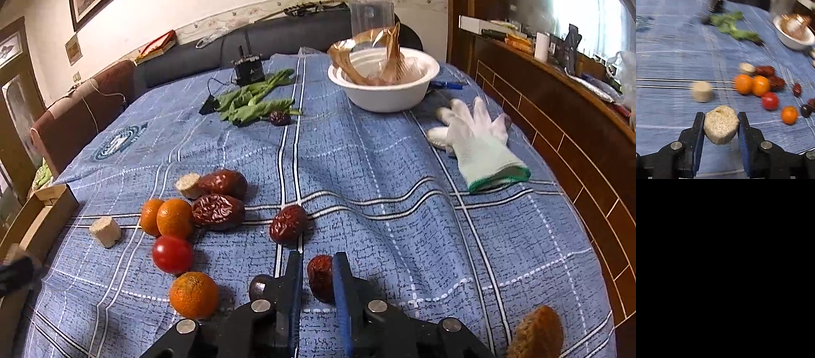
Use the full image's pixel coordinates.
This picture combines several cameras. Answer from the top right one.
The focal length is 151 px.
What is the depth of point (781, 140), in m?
0.203
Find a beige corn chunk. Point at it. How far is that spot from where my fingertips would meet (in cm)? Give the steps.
Where the fingertips would meet: at (720, 116), depth: about 13.1 cm
Beige corn chunk: at (720, 127), depth: about 10.1 cm
Ahead = object depth - fingertip depth = 10.1 - 13.1 = -3.0 cm
Right of the fingertips: about 0.0 cm
Down from the fingertips: about 0.1 cm
Distance = sqrt(ahead^2 + right^2 + down^2) = sqrt((-3.0)^2 + 0.0^2 + 0.1^2) = 3.0 cm
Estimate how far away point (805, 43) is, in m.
0.392
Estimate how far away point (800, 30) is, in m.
0.411
